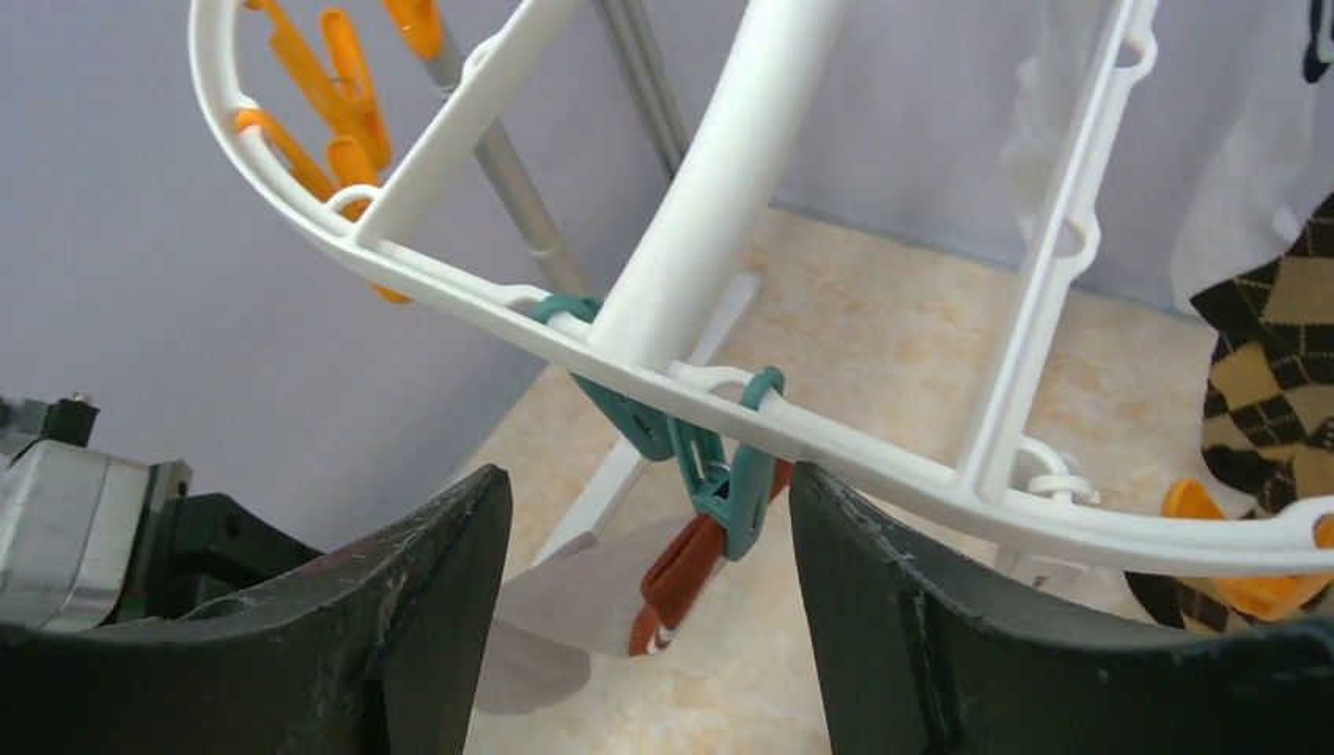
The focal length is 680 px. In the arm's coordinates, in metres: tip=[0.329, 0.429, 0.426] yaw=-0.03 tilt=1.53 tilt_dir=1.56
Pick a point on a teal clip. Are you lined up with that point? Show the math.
Teal clip: pixel (729, 488)
Spot straight below the gripper: (694, 545)
Error right in the image ≈ 0.012 m
Error up in the image ≈ 0.009 m
Image right, in the arm's axes = (cos(yaw), sin(yaw)) = (cos(-0.03), sin(-0.03)) = (1.000, -0.030)
Image up, in the arm's axes = (-sin(yaw), cos(yaw)) = (0.030, 1.000)
Move = error right * image right + error up * image up = 0.012 * (1.000, -0.030) + 0.009 * (0.030, 1.000) = (0.012, 0.009) m
Goal = tip + move = (0.329, 0.429) + (0.012, 0.009) = (0.341, 0.438) m
Length of the move = sqrt(0.012^2 + 0.009^2) = 0.015 m
Lined up (within 0.02 m)? 0.015 < 0.02, so yes
